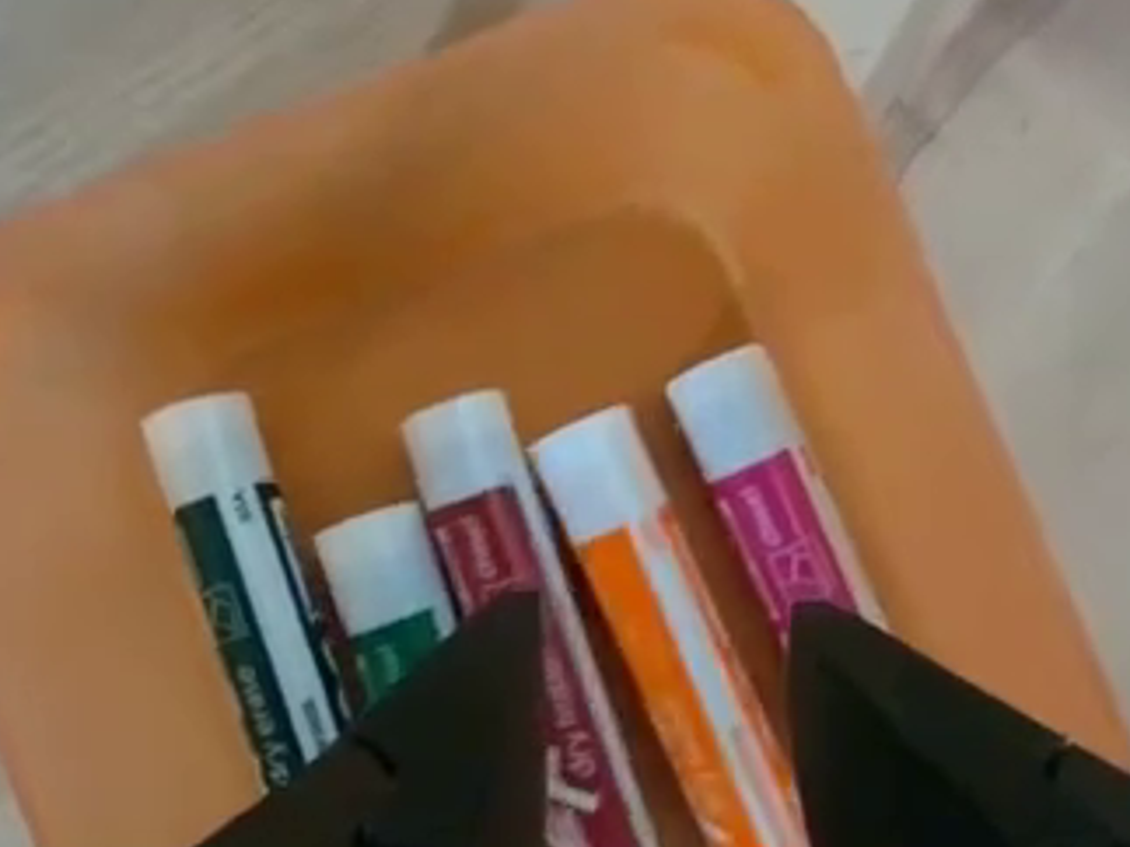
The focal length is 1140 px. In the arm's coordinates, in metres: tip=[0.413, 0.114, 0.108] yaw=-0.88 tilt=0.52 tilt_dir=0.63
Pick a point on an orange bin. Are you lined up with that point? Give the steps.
Orange bin: pixel (428, 264)
Where the gripper would land: (625, 647)
Offset right in the image ≈ -0.034 m
Offset up in the image ≈ 0.068 m
Image right, in the arm's axes = (cos(yaw), sin(yaw)) = (cos(-0.88), sin(-0.88)) = (0.637, -0.771)
Image up, in the arm's axes = (-sin(yaw), cos(yaw)) = (0.771, 0.637)
Move = offset right · image right + offset up · image up = -0.034 · (0.637, -0.771) + 0.068 · (0.771, 0.637) = (0.031, 0.070) m
Target = tip + move = (0.413, 0.114) + (0.031, 0.070) = (0.444, 0.184) m
Distance to move = √(0.031² + 0.070²) = 0.077 m
Lined up (within 0.02 m)? 0.077 ≥ 0.02, so no
